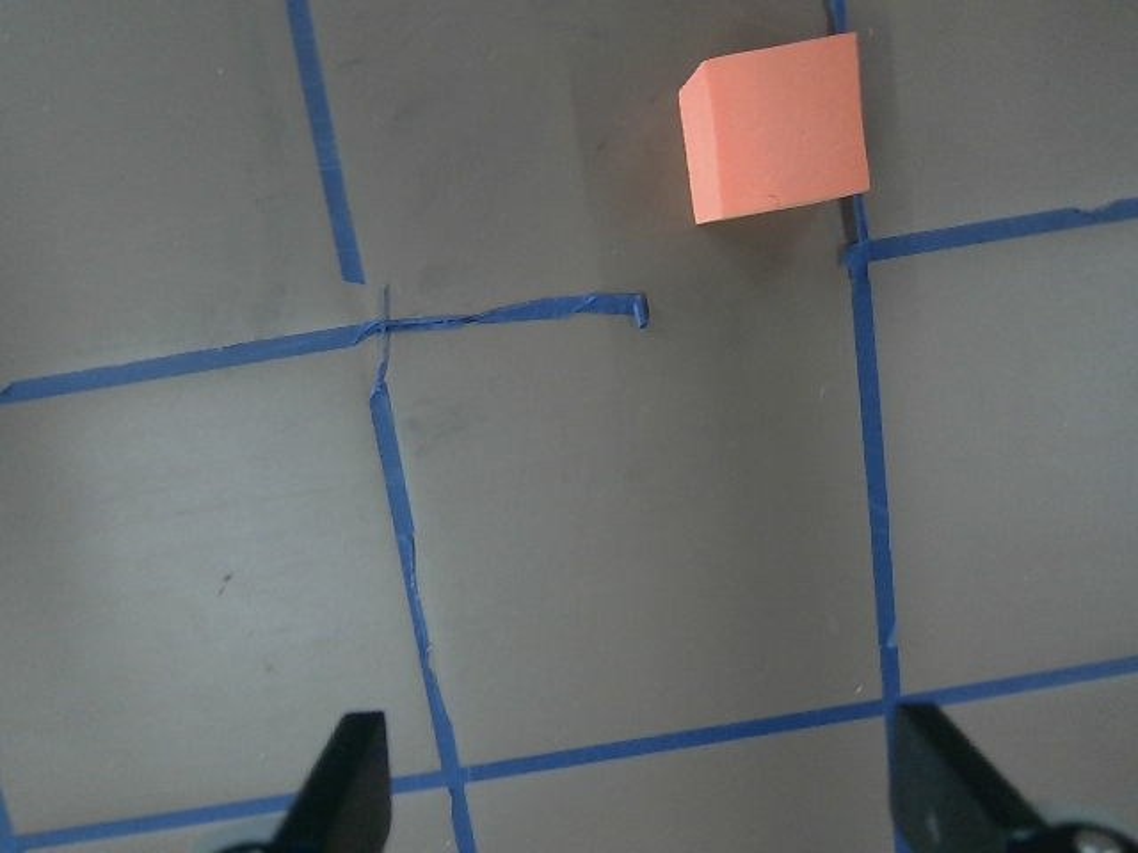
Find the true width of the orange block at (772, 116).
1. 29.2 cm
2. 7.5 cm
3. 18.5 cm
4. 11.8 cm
2
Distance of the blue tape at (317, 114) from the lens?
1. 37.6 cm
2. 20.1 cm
1
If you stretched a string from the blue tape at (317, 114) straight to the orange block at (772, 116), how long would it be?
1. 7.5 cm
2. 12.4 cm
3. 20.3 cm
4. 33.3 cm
3
